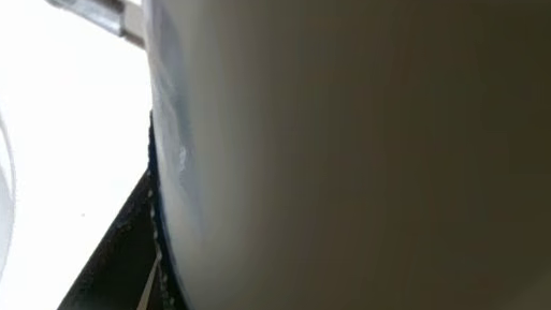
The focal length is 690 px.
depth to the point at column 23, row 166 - 0.390 m.
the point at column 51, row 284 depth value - 0.371 m.
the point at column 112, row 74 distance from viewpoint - 0.419 m.
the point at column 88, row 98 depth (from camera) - 0.412 m.
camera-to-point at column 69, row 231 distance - 0.385 m.
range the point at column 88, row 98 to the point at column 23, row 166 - 0.056 m.
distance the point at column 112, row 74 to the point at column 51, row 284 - 0.130 m.
